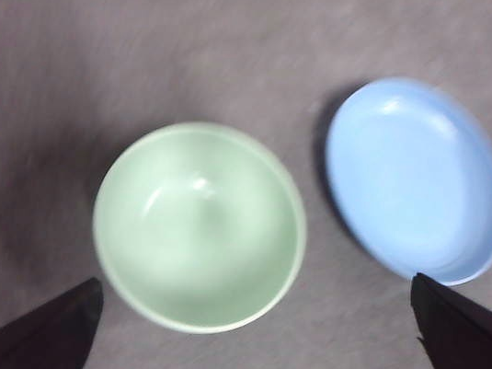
In this wrist-cam shot, is the bowl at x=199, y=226 on the left or the right side of the fingers?
1. left
2. right
1. left
gripper has to go right for the plate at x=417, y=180?
1. Yes
2. No
1. Yes
How far in the gripper's pointing direction does the bowl lie beyond the fingertips?
1. 4.2 inches
2. 7.5 inches
3. 13.3 inches
4. 23.6 inches
2. 7.5 inches
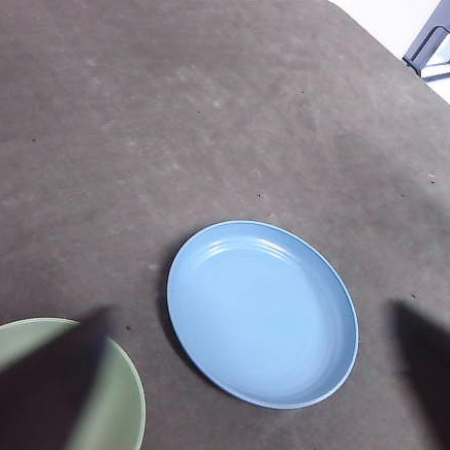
In this wrist-cam shot, is the bowl at x=123, y=413 on the left or the right side of the fingers?
1. right
2. left
2. left
How far in the gripper's pointing direction does the bowl at x=123, y=413 lie beyond the fingertips?
1. 19.4 inches
2. 6.4 inches
3. 9.3 inches
4. 13.4 inches
2. 6.4 inches
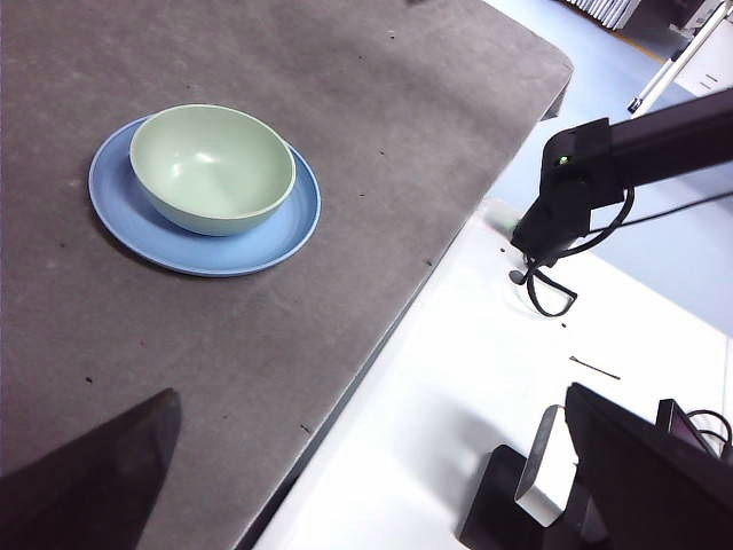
In this wrist-cam shot, is the plate at x=270, y=234 on the left or the right side of the fingers?
1. left
2. right
1. left
How far in the gripper's pointing direction does the plate at x=270, y=234 lie beyond the fingertips?
1. 29.8 inches
2. 14.5 inches
2. 14.5 inches
